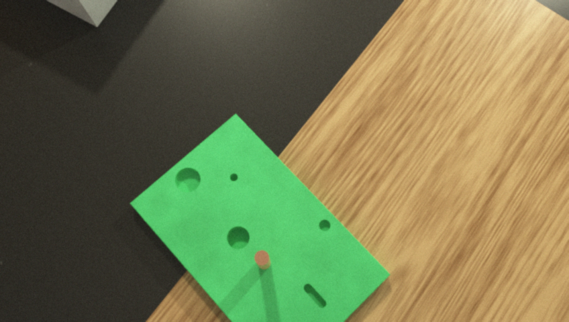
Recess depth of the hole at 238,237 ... 1 cm
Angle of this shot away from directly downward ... 16 deg
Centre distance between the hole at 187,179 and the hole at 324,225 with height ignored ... 11 cm
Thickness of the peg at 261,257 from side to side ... 1 cm
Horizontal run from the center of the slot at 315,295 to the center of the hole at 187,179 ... 13 cm
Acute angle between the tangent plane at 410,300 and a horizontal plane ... 0 deg
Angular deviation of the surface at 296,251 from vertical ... 90 deg
